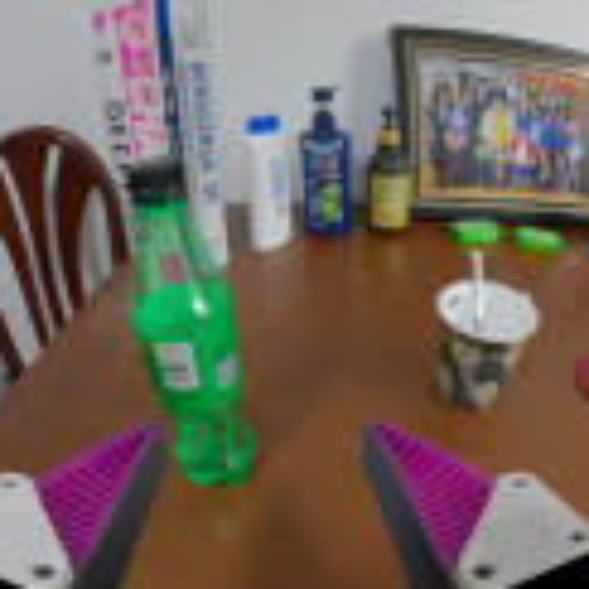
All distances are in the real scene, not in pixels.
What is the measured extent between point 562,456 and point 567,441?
19 millimetres

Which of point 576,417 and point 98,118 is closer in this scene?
point 576,417

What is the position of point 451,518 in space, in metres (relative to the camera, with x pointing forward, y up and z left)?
(0.090, -0.057, -0.040)

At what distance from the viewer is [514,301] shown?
36.2 centimetres

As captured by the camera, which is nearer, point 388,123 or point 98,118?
point 388,123

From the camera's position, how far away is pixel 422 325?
483mm

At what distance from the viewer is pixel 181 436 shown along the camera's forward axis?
0.934 feet

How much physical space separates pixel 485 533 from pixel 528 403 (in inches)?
13.54

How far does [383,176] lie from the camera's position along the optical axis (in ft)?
2.100

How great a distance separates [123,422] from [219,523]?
0.148 meters

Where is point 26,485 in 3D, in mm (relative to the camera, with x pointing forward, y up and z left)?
(88, -53, 71)

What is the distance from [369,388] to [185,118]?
38.9 cm

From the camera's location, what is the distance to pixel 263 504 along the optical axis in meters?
0.298

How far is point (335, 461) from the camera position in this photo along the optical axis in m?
0.332

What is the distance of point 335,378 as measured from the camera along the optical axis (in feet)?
1.370

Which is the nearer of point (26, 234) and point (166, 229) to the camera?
point (166, 229)

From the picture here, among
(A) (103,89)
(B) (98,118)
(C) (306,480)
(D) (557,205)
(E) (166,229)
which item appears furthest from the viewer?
(B) (98,118)

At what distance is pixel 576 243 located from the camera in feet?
2.117

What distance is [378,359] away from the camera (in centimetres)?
43.9

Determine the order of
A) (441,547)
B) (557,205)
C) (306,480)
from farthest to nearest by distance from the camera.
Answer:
(557,205)
(306,480)
(441,547)

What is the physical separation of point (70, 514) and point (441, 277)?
55.9 cm

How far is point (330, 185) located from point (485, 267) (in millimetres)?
270

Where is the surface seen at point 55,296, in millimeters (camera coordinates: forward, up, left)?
(834, -12, 529)
